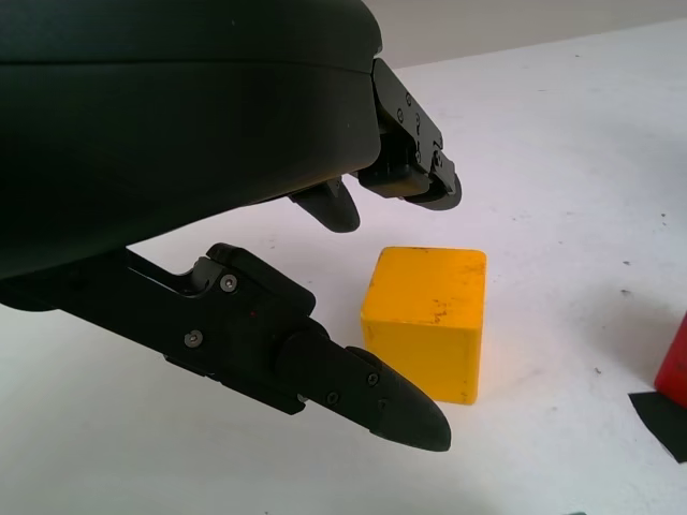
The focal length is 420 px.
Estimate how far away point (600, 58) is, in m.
0.429
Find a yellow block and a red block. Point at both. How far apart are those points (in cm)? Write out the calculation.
Yellow block: pixel (423, 308), depth ≈ 16.2 cm
Red block: pixel (669, 370), depth ≈ 15.9 cm
Gap in the image plane ≈ 9.6 cm
Depth gap = 16.2 - 15.9 = 0.3 cm
Straight-line distance = sqrt(gap in the image plane^2 + depth gap^2) = sqrt(9.6^2 + 0.3^2) = 9.6 cm
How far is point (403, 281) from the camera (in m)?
0.176
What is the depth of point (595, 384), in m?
0.174
